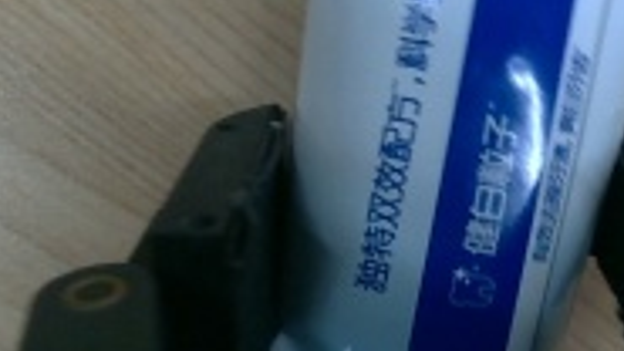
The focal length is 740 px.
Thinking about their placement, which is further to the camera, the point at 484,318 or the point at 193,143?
the point at 193,143

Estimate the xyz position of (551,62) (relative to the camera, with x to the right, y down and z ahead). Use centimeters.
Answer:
(2.6, -1.2, 7.8)

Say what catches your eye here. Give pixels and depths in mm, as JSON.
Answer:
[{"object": "toothpaste tube", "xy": [507, 18], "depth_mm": 77}]

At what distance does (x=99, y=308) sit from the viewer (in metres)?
0.07

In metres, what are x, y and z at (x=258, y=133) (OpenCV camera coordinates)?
(-0.006, -0.005, 0.084)

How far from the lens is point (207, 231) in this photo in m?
0.07

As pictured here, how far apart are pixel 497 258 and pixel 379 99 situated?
22mm

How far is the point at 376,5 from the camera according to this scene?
0.08 meters

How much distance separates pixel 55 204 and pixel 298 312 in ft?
0.18

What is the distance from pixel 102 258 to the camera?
11.7 cm

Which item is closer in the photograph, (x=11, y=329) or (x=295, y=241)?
(x=295, y=241)

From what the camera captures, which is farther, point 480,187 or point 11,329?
point 11,329

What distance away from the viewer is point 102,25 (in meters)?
0.11

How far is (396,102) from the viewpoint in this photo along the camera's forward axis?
81 mm

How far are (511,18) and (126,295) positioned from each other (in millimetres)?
48

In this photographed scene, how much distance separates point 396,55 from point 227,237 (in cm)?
2.8

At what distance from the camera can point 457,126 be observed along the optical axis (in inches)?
3.12

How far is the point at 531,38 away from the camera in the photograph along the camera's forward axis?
0.08m
